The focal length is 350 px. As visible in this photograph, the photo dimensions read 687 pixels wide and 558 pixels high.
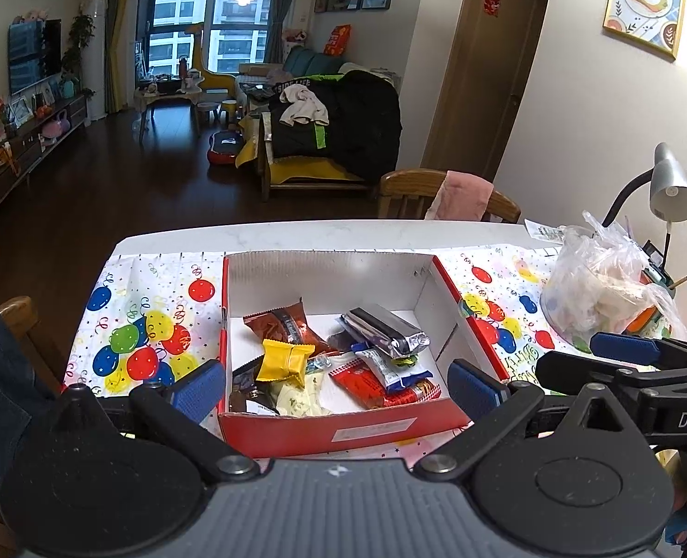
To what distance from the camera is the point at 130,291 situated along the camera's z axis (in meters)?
0.452

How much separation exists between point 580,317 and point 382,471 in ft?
1.988

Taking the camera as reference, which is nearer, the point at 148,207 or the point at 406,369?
the point at 406,369

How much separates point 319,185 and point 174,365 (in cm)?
190.9

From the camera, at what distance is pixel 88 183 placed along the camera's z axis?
205.2 centimetres

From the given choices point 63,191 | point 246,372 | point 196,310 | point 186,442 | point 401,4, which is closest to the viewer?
point 186,442

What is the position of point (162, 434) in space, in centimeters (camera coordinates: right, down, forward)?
(-4.3, 3.7, 6.9)

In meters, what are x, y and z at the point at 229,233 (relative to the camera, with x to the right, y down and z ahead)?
(-0.208, -0.084, 0.604)

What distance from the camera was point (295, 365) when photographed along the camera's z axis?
0.351 metres

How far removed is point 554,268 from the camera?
22.34 inches

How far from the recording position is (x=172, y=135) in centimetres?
291.3

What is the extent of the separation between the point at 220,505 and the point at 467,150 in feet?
9.127

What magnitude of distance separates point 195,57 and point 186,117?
3.273 feet

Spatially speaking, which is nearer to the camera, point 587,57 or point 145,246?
point 145,246

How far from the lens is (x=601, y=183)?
870 mm

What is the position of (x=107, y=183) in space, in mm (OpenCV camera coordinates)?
(-1766, -718, 2088)

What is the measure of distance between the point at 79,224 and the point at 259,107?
146.9 cm

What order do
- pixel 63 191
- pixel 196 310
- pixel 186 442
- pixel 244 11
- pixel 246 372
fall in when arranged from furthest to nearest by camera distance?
pixel 244 11 → pixel 63 191 → pixel 196 310 → pixel 246 372 → pixel 186 442

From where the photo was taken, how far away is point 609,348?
17.4 cm

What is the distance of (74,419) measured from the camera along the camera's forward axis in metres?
0.065

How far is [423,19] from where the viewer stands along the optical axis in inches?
64.71

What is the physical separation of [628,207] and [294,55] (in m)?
4.017

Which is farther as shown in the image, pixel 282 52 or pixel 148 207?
pixel 282 52
